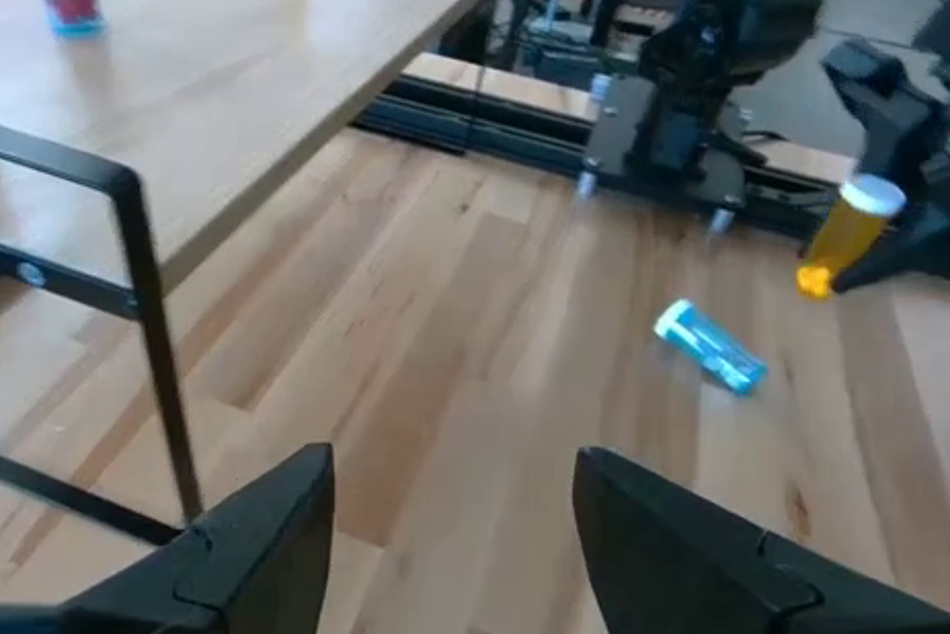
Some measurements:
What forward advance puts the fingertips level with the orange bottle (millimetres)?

214

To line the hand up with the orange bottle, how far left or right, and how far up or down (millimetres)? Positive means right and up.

194, 7

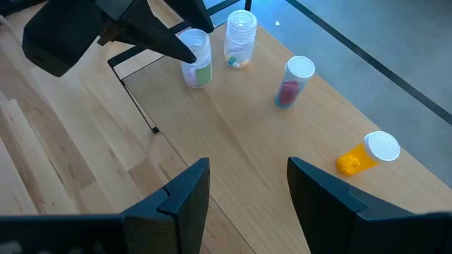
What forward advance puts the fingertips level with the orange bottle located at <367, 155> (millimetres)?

77

